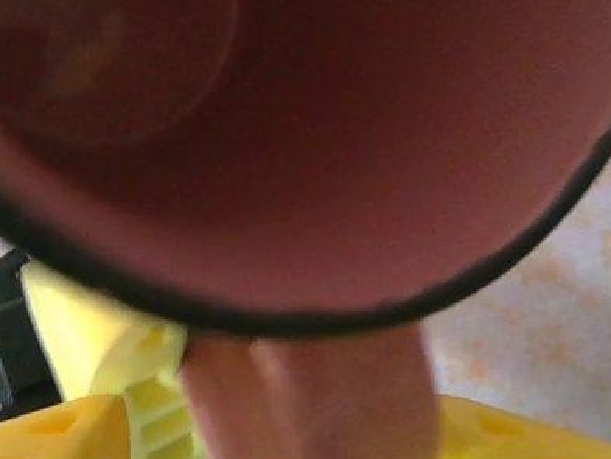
I'd like the distance from the camera to pixel 341,399. I need it in cm.
6.5 cm
What distance is pixel 140,136 from the camera at (cm)?
14.4 cm
Which is closer: pixel 353,251, pixel 576,350?
pixel 353,251
What is the Euclidean distance between pixel 439,209 and pixel 140,136 (cm)?
9.3 cm
